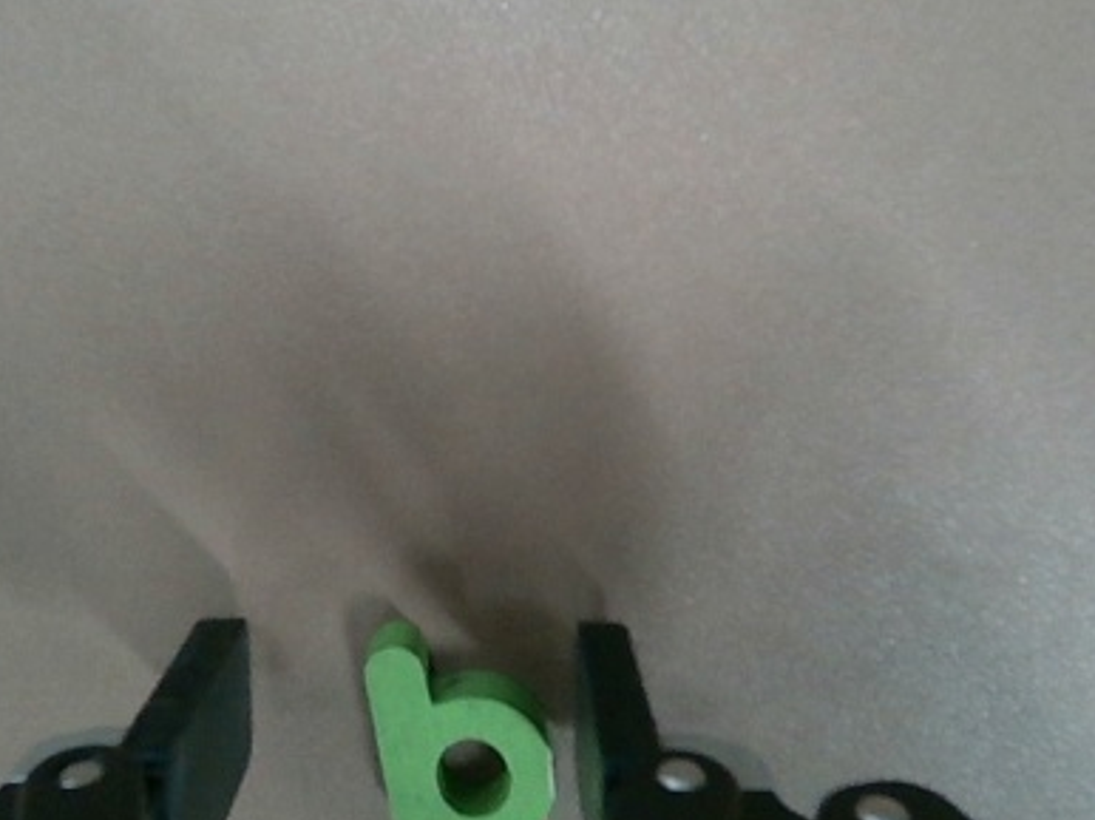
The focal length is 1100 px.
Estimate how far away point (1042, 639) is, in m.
0.155
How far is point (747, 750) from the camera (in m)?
0.160
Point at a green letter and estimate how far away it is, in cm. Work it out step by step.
Pixel: (446, 810)
Opposite edges: (378, 749), (542, 716)
Apparent size = √((542 - 378)² + (749 - 716)²) = 167 px
True size ≈ 2.4 cm
Depth = focal length × true size / apparent size = 1100 × 2.4 / 167 = 15.8 cm
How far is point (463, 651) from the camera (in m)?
0.160
